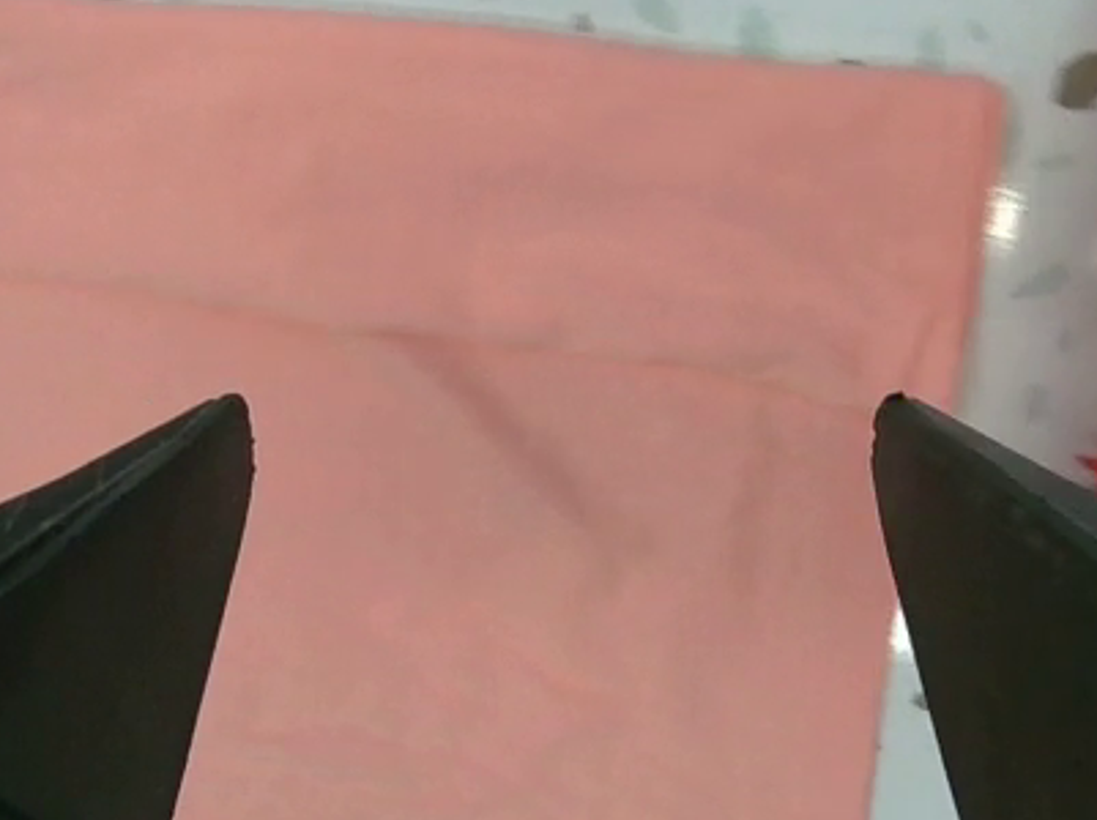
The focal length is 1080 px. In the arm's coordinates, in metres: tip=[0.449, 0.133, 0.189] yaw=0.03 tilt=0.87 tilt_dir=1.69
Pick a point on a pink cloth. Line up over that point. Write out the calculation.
Pink cloth: at (562, 312)
Going straight down, the gripper lands at: (630, 343)
Gap right in the picture ≈ -0.020 m
Gap up in the picture ≈ 0.010 m
Picture right, in the arm's axes = (cos(yaw), sin(yaw)) = (cos(0.03), sin(0.03)) = (1.000, 0.030)
Picture up, in the arm's axes = (-sin(yaw), cos(yaw)) = (-0.030, 1.000)
Move = gap right × picture right + gap up × picture up = -0.020 × (1.000, 0.030) + 0.010 × (-0.030, 1.000) = (-0.020, 0.009) m
New position = tip + move = (0.449, 0.133) + (-0.020, 0.009) = (0.429, 0.142) m
Distance to move = √((-0.020)² + 0.009²) = 0.022 m
Already lined up (within 0.02 m)? 0.022 ≥ 0.02, so no
